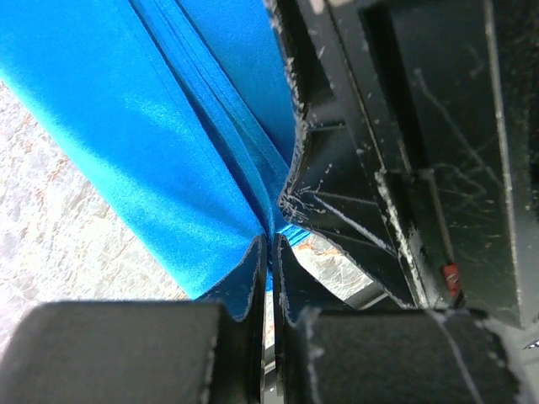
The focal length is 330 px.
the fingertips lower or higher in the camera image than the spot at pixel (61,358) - higher
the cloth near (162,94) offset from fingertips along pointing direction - 2.2 inches
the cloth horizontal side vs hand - left
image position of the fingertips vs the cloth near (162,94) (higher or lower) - lower
